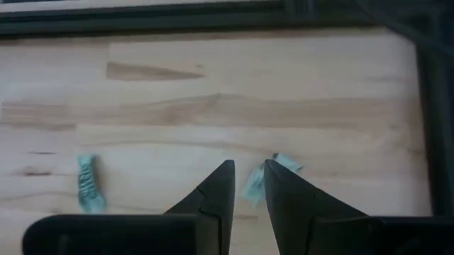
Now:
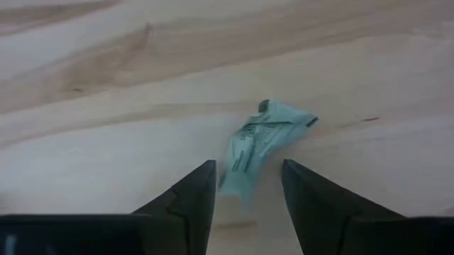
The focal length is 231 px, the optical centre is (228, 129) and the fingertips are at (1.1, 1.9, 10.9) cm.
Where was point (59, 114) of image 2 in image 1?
[156, 132]
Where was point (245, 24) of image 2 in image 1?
[275, 106]
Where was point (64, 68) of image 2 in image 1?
[165, 107]
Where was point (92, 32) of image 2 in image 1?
[186, 90]
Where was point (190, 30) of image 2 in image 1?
[242, 102]
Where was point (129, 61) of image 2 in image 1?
[204, 111]
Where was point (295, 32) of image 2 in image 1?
[302, 117]
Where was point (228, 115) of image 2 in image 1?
[254, 155]
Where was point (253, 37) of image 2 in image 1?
[278, 115]
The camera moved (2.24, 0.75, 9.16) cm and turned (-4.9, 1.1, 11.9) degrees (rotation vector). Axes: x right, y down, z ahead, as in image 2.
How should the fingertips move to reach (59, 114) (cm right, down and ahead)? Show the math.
Same point in image 1: (156, 132)
Lens distortion: small
Corrected for the turn = (156, 132) rotated by (4.9, -1.1, -11.9) degrees = (151, 128)
Disparity in x = 151 - 59 = 92 px
Pixels from centre = 151 - 228 = -77 px
Depth = (focal length · move right - pixels from centre · move ahead) / disparity = (231 · 2.24 - (-77) · 9.16) / 92 = (517.44 - (-705.32)) / 92 = 1222.76 / 92 = 13.3 cm
Right of the camera = (x - centre x) · depth / focal length = (59 - 228) · 13.3 / 231 = -9.7 cm
Down from the camera = (y - centre y) · depth / focal length = (114 - 129) · 13.3 / 231 = -0.9 cm
From the fingertips = (right, down, depth) - fingertips = (-9.7, -0.9, 13.3) - (1.1, 1.9, 10.9) = (-10.8, -2.8, 2.4) cm
Between the fingers? no
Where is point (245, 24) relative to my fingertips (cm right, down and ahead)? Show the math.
Same point in image 1: (275, 106)
Lens distortion: small
Corrected for the turn = (275, 106) rotated by (4.9, -1.1, -11.9) degrees = (263, 77)
Disparity in y = 77 - 24 = 53 px
Pixels from centre = 77 - 129 = -52 px
Depth = (focal length · move down - pixels from centre · move ahead) / disparity = (231 · 0.75 - (-52) · 9.16) / 53 = (173.25 - (-476.32)) / 53 = 649.57 / 53 = 12.3 cm
Right of the camera = (x - centre x) · depth / focal length = (245 - 228) · 12.3 / 231 = 0.9 cm
Down from the camera = (y - centre y) · depth / focal length = (24 - 129) · 12.3 / 231 = -5.6 cm
From the fingertips = (right, down, depth) - fingertips = (0.9, -5.6, 12.3) - (1.1, 1.9, 10.9) = (-0.2, -7.5, 1.4) cm
Between the fingers? no
